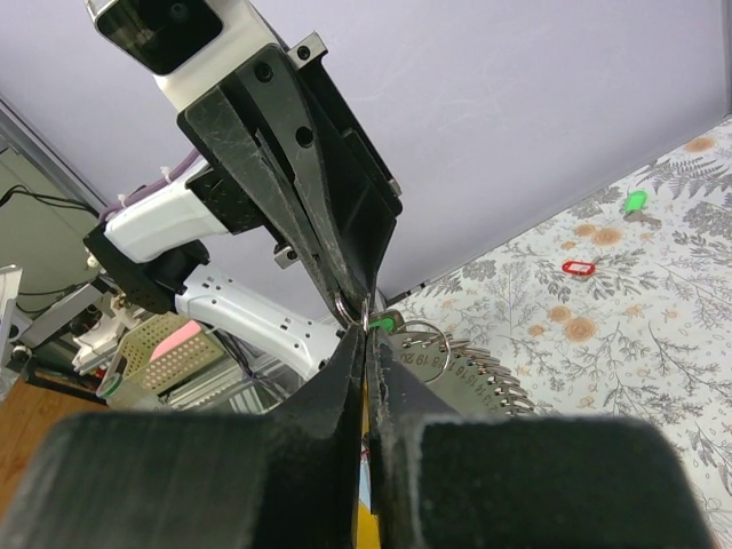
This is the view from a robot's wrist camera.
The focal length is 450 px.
Which has more distance from the camera: the spot at pixel x=211, y=391 or the spot at pixel x=544, y=284? Answer in JSON.
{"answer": "spot at pixel x=211, y=391"}
How much farther off is the spot at pixel x=681, y=203 than the spot at pixel x=575, y=349? I need it in inches. Answer in JSON.
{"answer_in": 3.5}
how far away is the spot at pixel x=404, y=395 from the camera in this shot
I need it in inches. Answer in JSON.
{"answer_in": 3.5}
From the camera, how far is the spot at pixel x=579, y=206? I need it in inches. Answer in JSON.
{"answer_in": 29.5}
Distance, the spot at pixel x=544, y=284 to the spot at pixel x=211, y=391? I need it in inches. Answer in JSON.
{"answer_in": 25.9}
Find out if the spot at pixel x=539, y=352 is farther than 50 inches from the camera
Answer in JSON.
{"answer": false}
Estimate the real-world distance between the spot at pixel x=579, y=206 and the spot at pixel x=575, y=349. I need it in inches. Answer in JSON.
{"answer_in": 11.9}
